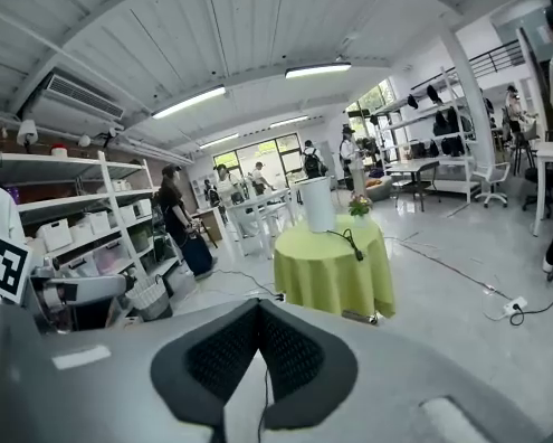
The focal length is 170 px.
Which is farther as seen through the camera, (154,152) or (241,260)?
(154,152)

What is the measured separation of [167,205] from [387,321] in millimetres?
2256

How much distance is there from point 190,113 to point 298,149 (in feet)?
10.689

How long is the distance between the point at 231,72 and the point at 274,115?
2.119m

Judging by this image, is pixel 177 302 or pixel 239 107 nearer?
pixel 177 302

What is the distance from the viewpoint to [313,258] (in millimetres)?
600

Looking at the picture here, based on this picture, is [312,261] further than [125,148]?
No

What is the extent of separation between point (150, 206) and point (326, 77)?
427.4 centimetres

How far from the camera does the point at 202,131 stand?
3914mm

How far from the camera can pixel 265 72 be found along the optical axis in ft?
7.288

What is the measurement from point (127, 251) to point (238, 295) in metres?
1.439

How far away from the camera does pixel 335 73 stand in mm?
2774

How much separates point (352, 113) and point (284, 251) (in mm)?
6715

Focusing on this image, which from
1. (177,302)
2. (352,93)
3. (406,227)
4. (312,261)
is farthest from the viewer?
(352,93)

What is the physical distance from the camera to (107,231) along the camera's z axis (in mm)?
1345

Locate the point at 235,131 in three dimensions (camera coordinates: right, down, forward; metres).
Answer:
(-1.201, -2.698, 4.588)

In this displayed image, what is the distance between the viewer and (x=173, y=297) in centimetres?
172.1

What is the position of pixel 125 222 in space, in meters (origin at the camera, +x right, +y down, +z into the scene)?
(-1.900, 0.014, 1.669)

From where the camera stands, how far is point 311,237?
786mm

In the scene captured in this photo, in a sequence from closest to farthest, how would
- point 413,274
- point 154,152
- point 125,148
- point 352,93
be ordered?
point 413,274 < point 125,148 < point 154,152 < point 352,93

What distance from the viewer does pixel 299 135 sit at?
5064 mm

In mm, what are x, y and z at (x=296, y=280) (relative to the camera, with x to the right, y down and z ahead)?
(83, 236, 664)

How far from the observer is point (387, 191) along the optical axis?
3282 millimetres
